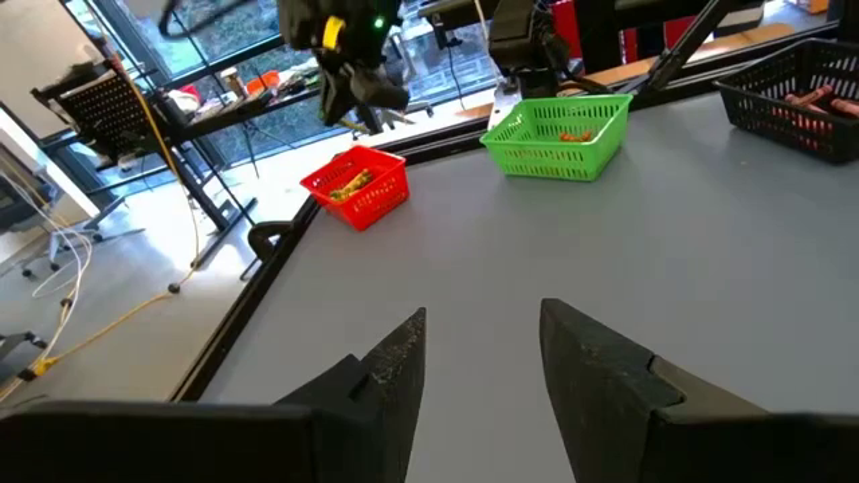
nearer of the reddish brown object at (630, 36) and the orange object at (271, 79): reddish brown object
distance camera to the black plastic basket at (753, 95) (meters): 0.424
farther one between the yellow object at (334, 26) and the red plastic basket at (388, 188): red plastic basket
